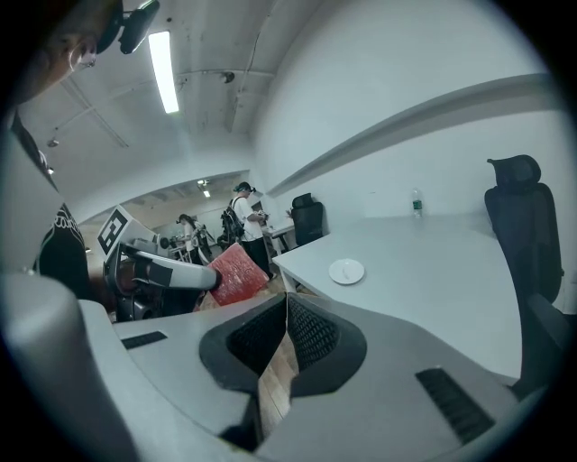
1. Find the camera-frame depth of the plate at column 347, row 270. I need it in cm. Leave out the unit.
48
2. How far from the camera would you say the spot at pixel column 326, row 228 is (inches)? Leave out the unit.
72
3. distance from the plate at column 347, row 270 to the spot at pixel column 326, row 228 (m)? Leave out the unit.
1.38
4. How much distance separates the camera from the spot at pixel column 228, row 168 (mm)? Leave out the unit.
2649
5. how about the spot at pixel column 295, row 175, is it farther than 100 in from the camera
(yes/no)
No.
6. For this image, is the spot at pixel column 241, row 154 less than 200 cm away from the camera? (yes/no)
No.
